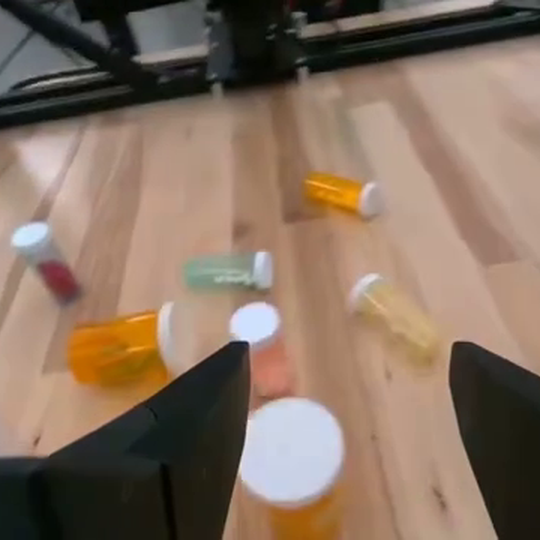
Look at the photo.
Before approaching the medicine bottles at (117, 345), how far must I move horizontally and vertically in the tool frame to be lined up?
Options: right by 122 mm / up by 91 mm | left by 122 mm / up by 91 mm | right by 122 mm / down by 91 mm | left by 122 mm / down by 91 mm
left by 122 mm / down by 91 mm
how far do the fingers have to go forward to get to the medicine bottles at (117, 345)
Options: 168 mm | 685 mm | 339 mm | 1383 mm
168 mm
